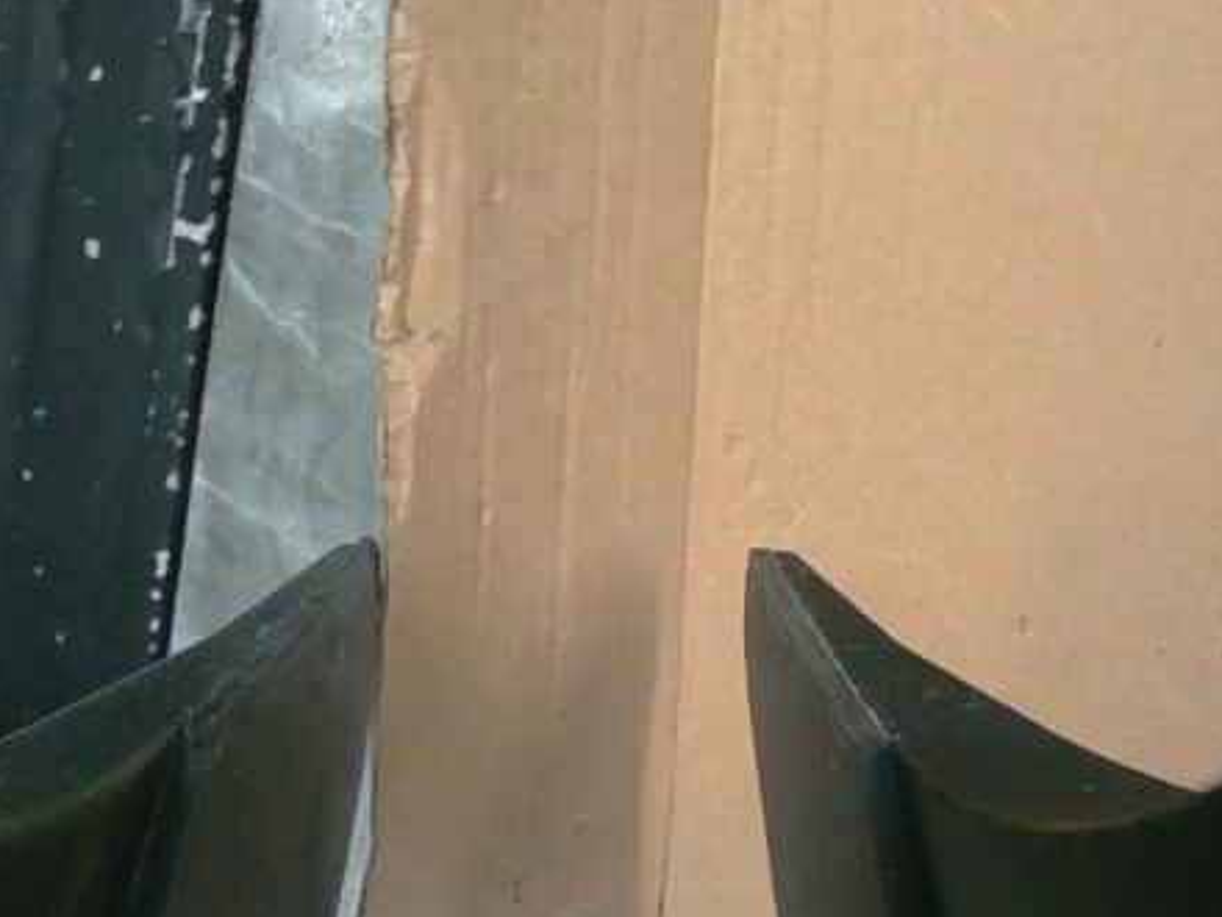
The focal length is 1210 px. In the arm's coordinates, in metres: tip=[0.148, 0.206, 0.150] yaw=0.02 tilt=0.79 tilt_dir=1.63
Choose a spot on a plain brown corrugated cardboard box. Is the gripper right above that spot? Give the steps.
Plain brown corrugated cardboard box: at (1042, 137)
Spot straight below the gripper: (615, 458)
Error right in the picture ~ 0.088 m
Error up in the picture ~ 0.069 m
Picture right, in the arm's axes = (cos(yaw), sin(yaw)) = (cos(0.02), sin(0.02)) = (1.000, 0.020)
Picture up, in the arm's axes = (-sin(yaw), cos(yaw)) = (-0.020, 1.000)
Move = error right * picture right + error up * picture up = 0.088 * (1.000, 0.020) + 0.069 * (-0.020, 1.000) = (0.087, 0.071) m
New position = tip + move = (0.148, 0.206) + (0.087, 0.071) = (0.235, 0.277) m
Length of the move = sqrt(0.087**2 + 0.071**2) = 0.112 m
Lined up (within 0.02 m)? 0.112 >= 0.02, so no
